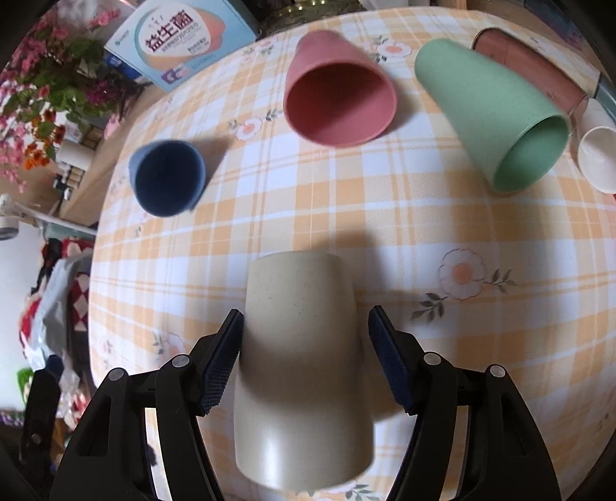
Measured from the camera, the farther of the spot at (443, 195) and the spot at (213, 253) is the spot at (213, 253).
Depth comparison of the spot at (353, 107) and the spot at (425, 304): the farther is the spot at (353, 107).
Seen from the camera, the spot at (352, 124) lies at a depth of 15.8cm.
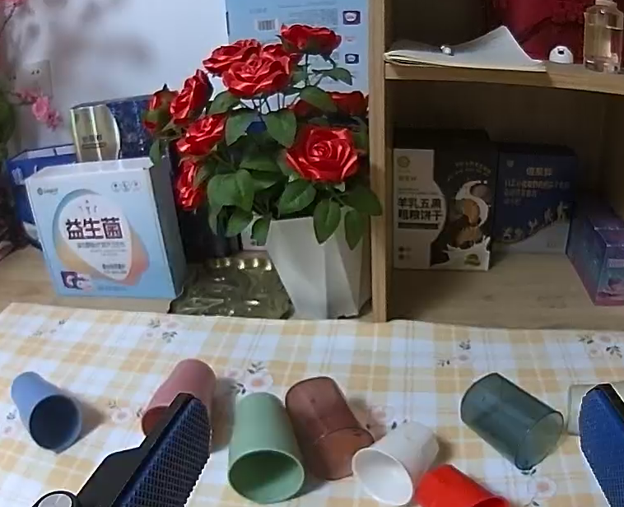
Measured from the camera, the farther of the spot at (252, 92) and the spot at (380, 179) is the spot at (380, 179).
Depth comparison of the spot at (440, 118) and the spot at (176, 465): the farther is the spot at (440, 118).
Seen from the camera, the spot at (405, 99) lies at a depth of 89.4cm.
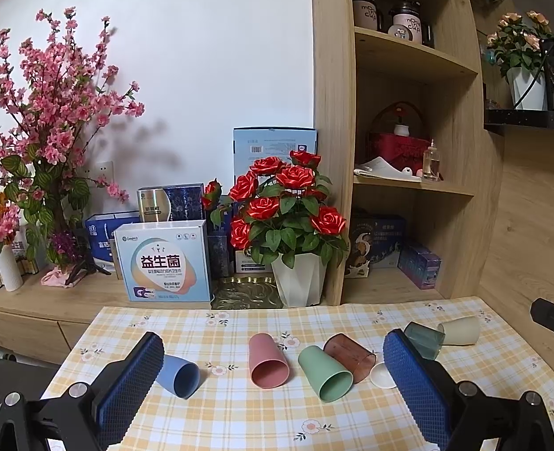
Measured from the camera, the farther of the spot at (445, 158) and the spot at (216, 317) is the spot at (445, 158).
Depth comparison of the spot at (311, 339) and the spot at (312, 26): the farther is the spot at (312, 26).
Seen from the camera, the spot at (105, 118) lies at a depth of 72.7cm.
